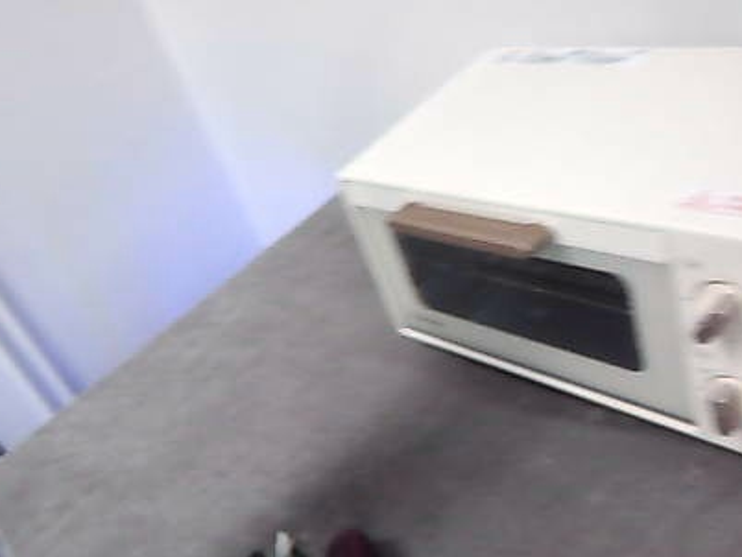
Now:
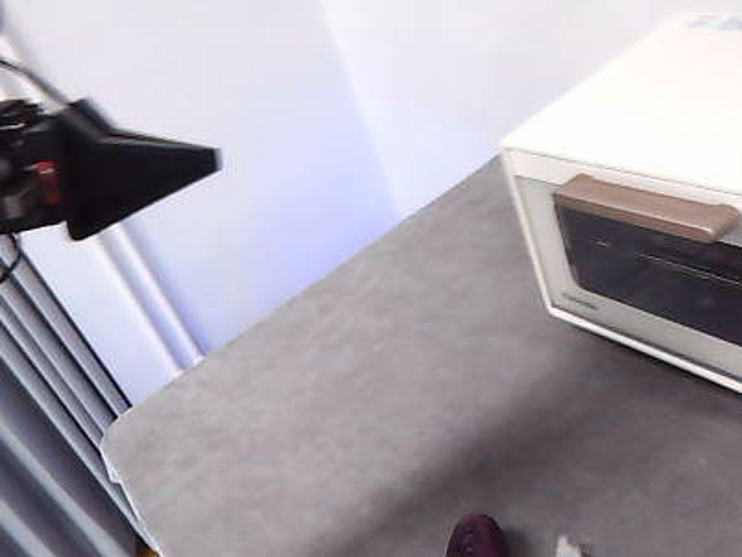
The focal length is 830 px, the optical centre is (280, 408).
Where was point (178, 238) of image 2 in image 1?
[42, 283]
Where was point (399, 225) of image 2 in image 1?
[259, 257]
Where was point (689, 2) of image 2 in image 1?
[504, 38]
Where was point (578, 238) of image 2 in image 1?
[420, 261]
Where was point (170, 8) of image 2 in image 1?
[14, 52]
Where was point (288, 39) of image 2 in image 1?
[138, 80]
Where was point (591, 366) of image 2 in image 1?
[443, 379]
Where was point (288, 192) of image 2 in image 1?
[151, 229]
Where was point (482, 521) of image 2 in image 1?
[353, 536]
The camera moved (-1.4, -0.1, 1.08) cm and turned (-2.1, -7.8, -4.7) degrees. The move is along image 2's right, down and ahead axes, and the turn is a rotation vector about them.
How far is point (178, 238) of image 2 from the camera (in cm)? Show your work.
In image 1: (42, 283)
Lens distortion: small
Corrected for the turn = (42, 283) rotated by (2.1, 7.8, 4.7) degrees = (171, 242)
Disparity in x = 171 - 178 = -7 px, too small to triangulate
Depth: about 157.0 cm
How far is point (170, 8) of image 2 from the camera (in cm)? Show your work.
In image 1: (14, 52)
Lens distortion: small
Corrected for the turn = (14, 52) rotated by (2.1, 7.8, 4.7) degrees = (161, 11)
Disparity in x = 161 - 170 = -9 px, too small to triangulate
Depth: about 138.7 cm
